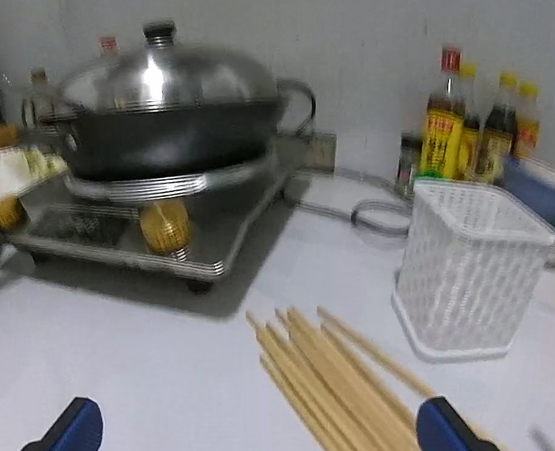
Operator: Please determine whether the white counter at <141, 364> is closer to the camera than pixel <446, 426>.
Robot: No.
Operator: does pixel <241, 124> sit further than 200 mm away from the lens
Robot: Yes.
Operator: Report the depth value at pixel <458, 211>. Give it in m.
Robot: About 0.320 m.
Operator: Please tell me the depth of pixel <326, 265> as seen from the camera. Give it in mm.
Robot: About 403 mm.
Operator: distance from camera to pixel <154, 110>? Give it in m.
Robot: About 0.316 m.
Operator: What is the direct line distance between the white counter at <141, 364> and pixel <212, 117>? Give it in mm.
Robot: About 232 mm.
